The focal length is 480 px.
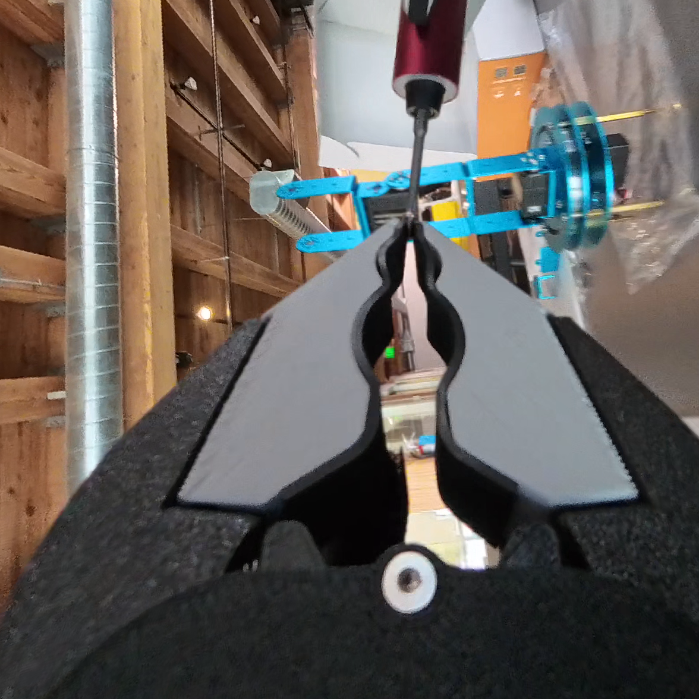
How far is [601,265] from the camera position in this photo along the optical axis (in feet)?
1.557

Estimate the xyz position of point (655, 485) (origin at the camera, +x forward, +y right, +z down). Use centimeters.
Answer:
(6.4, 4.2, 1.8)

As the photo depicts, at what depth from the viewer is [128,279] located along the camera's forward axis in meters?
3.283

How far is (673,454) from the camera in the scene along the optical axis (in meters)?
0.067

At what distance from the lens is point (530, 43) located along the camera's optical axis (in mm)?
529

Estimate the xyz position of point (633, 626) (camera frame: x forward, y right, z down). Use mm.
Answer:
(50, 29, 27)

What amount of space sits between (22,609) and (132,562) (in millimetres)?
11

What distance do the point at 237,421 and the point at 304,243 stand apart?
365 mm

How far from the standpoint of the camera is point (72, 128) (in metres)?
2.899

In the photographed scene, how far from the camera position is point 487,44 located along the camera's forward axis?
1.778 feet

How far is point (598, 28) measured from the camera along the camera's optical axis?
0.358 metres

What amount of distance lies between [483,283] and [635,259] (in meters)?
0.371

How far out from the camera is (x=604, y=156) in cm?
30.0

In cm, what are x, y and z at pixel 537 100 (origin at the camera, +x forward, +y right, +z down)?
(59.4, 26.6, -35.6)

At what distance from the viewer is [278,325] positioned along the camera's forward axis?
97 millimetres
